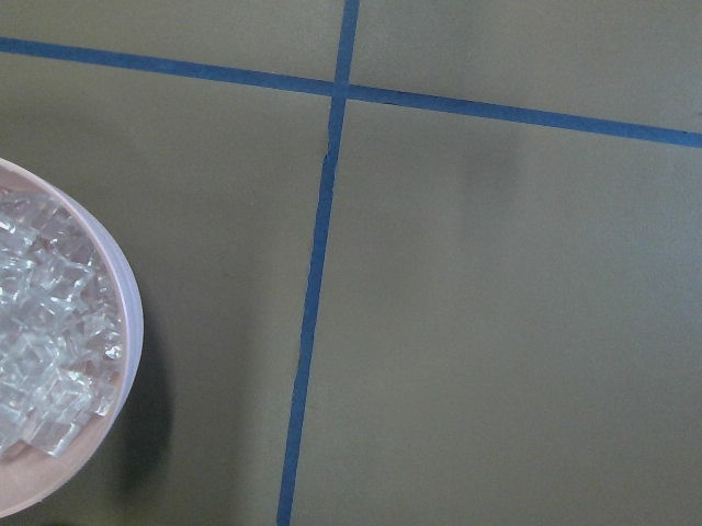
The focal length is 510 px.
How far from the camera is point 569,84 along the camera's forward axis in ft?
1.17

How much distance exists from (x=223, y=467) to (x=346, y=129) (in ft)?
0.85

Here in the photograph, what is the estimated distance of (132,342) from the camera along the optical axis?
27.9 centimetres

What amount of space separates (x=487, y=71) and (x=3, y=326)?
1.146ft

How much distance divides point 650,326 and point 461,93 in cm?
21.7

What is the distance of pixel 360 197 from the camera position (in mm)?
359

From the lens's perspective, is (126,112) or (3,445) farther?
(126,112)

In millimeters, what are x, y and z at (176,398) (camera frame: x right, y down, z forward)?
(-126, 98, 364)

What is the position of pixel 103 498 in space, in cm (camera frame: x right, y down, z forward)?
(-18.0, 17.1, 36.6)

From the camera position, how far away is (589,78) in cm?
35.8

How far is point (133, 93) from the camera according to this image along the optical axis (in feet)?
1.16

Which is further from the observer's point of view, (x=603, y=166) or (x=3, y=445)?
(x=603, y=166)

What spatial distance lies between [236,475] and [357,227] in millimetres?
199

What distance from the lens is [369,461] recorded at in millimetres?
369

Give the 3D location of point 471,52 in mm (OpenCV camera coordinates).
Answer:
(83, -147, 355)

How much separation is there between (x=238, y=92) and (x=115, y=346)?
187 millimetres

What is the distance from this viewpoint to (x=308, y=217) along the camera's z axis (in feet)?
1.18

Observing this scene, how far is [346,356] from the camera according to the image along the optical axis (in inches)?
14.36

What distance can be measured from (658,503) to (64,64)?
0.53 metres

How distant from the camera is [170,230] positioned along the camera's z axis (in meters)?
0.36
